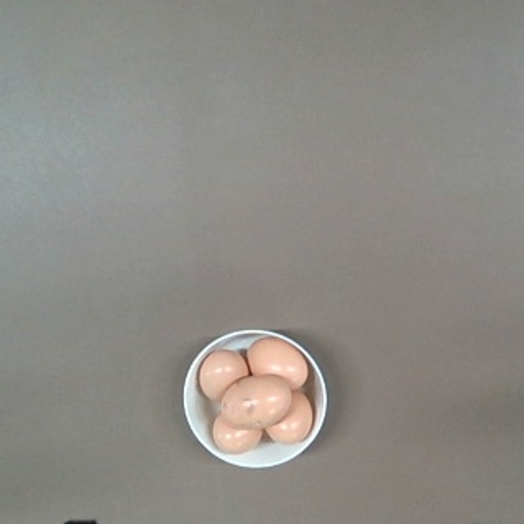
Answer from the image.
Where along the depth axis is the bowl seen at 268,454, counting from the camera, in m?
Approx. 0.537 metres.

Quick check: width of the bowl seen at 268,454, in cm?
Approx. 11.7 centimetres.

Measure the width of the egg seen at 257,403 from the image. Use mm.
Approx. 54 millimetres.

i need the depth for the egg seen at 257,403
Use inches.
Approx. 19.2 inches.

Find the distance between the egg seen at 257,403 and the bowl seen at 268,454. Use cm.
Approx. 7.1 centimetres.

